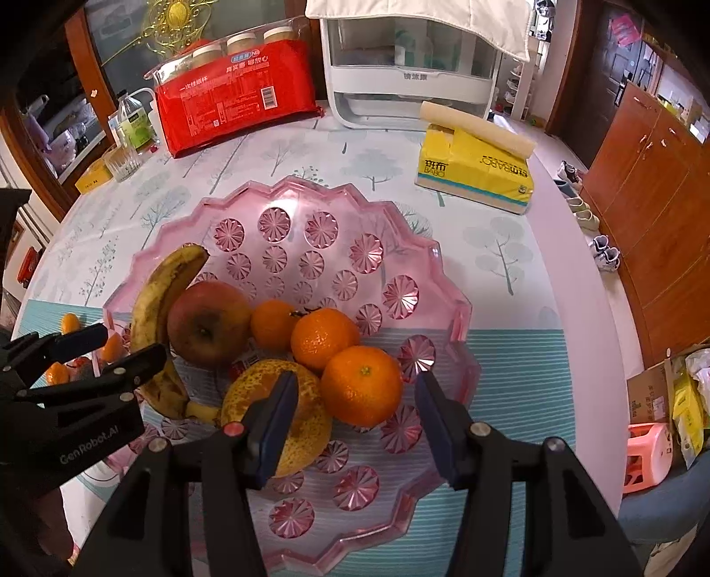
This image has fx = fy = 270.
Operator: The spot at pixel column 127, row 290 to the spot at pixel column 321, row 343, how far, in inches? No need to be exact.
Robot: Approx. 7 in
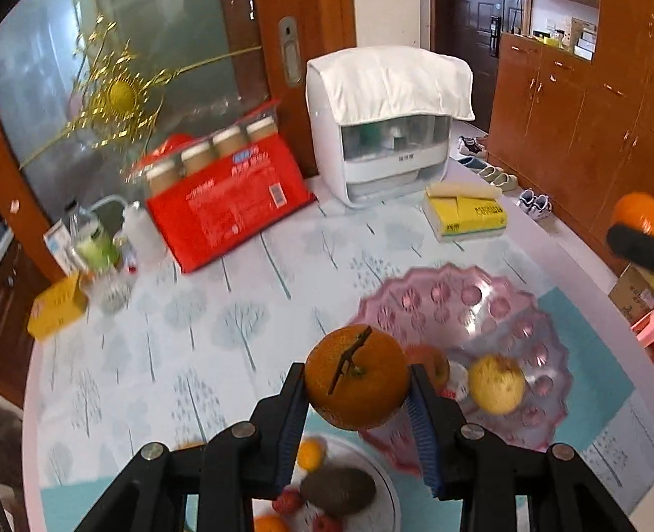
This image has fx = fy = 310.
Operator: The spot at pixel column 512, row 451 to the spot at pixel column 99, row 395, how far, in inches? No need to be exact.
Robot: Approx. 22 in
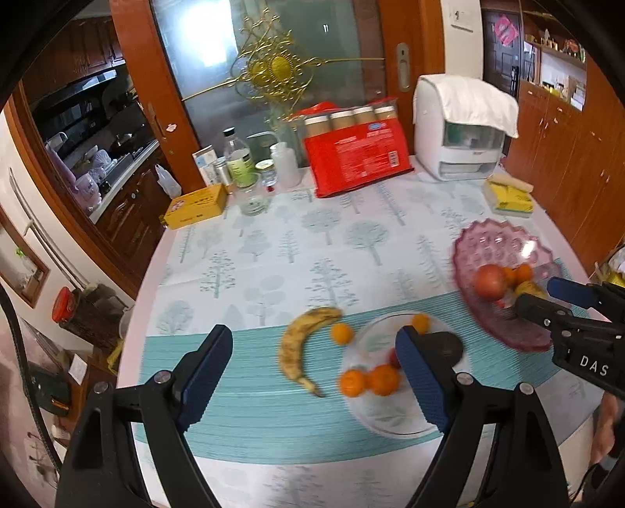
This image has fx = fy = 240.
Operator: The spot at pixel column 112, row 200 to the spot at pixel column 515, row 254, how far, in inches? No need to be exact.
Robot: Approx. 70 in
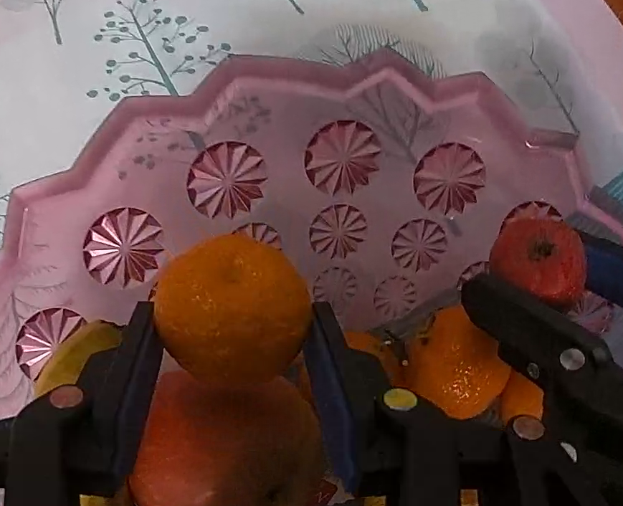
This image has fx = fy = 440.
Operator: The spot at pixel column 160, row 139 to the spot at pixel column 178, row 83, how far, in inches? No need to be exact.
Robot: Approx. 3 in
